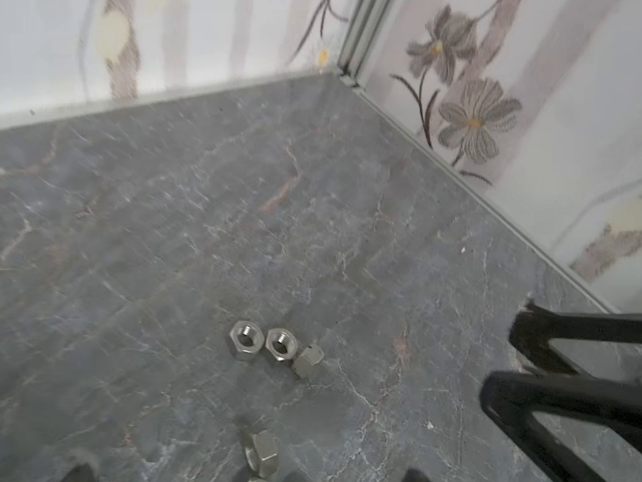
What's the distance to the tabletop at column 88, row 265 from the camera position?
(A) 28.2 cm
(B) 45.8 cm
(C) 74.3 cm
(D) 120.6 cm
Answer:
(A)
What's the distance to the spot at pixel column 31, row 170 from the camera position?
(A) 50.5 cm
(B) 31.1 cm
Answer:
(B)
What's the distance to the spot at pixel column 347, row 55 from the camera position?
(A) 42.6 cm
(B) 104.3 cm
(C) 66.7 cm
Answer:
(C)
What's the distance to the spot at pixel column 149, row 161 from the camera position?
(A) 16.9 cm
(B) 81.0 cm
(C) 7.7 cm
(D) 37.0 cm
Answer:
(D)
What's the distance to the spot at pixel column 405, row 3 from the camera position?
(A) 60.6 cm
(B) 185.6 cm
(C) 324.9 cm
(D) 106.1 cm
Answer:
(A)
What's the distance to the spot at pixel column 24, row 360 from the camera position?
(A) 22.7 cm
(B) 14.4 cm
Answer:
(A)
